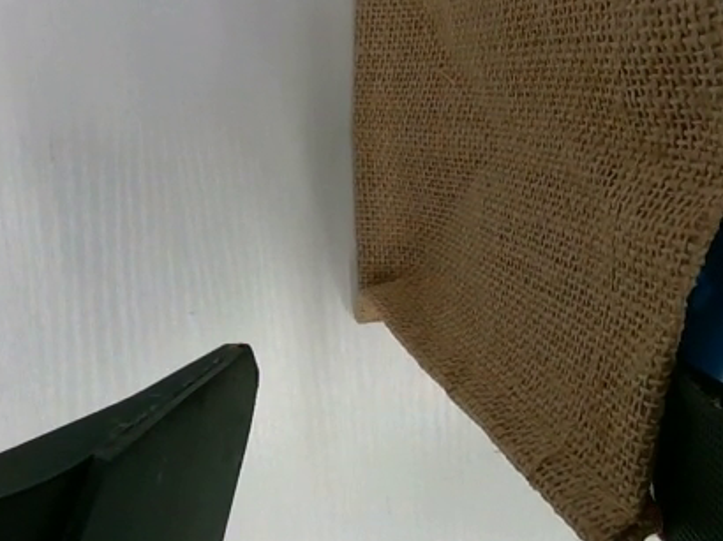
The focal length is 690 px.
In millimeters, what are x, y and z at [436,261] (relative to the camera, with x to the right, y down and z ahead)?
(24, -3, 214)

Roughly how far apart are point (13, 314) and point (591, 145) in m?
0.188

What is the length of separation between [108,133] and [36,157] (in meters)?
0.022

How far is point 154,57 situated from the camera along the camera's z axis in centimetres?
22.3

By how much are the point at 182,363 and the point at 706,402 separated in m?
0.184

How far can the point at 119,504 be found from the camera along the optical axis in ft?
0.309

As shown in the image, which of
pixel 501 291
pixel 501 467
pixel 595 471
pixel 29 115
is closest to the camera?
pixel 595 471

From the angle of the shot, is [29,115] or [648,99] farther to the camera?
[29,115]

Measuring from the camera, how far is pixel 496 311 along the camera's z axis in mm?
167

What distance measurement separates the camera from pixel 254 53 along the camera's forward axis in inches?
9.02

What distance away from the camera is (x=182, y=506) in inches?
4.51

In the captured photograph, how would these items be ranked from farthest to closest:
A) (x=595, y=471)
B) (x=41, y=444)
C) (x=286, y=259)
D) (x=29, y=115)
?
1. (x=286, y=259)
2. (x=29, y=115)
3. (x=595, y=471)
4. (x=41, y=444)

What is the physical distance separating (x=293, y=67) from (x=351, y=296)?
83 millimetres

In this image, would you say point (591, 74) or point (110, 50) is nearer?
point (591, 74)

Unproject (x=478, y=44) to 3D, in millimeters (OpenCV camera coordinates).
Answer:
(30, -57, 172)

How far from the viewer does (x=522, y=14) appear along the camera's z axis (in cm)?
14.5

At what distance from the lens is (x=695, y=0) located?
0.097 meters

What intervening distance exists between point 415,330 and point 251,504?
4.12 inches

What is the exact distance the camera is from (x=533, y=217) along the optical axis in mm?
156

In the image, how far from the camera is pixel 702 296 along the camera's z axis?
0.404 ft

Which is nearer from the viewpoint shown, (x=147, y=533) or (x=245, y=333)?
(x=147, y=533)

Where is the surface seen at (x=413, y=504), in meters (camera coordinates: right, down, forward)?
(0.022, 0.096, 0.280)

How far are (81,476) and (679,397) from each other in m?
0.092
